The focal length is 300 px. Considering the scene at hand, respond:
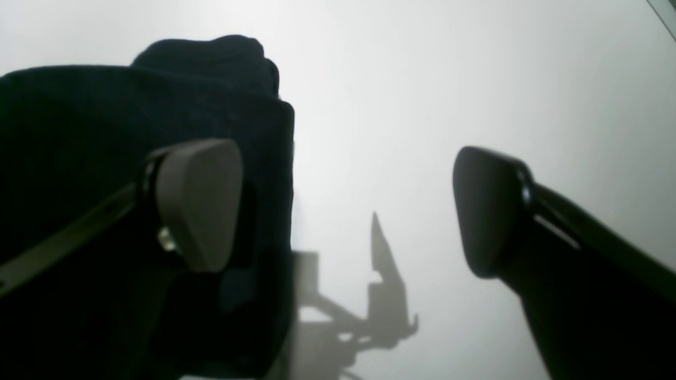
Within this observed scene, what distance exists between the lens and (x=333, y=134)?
0.240m

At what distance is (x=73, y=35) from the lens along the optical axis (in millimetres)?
204

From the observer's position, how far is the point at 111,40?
21.0cm

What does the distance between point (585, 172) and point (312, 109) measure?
0.921 ft

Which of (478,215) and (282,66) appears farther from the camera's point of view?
(282,66)

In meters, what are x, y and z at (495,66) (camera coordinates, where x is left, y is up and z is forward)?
(-0.148, 0.116, 0.280)

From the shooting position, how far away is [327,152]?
0.781 ft

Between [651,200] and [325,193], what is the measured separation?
1.198 feet

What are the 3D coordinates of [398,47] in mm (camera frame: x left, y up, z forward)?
(-52, 122, 258)

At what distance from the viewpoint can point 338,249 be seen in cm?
23.6

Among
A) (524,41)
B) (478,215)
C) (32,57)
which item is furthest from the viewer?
(524,41)

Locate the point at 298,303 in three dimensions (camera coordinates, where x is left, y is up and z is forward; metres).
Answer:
(0.029, -0.085, 0.229)

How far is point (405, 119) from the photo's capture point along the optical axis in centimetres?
25.6

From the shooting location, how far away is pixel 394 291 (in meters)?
0.246

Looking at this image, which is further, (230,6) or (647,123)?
(647,123)

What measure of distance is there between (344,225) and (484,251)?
166 mm

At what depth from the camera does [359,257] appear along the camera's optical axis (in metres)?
0.240

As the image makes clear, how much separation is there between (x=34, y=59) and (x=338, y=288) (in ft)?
0.851

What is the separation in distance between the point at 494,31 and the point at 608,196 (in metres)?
0.207

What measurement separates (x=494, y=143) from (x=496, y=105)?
0.116 feet

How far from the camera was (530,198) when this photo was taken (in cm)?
6.3

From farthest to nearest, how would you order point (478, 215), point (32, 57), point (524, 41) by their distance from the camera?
point (524, 41) → point (32, 57) → point (478, 215)

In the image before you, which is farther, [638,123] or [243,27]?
[638,123]
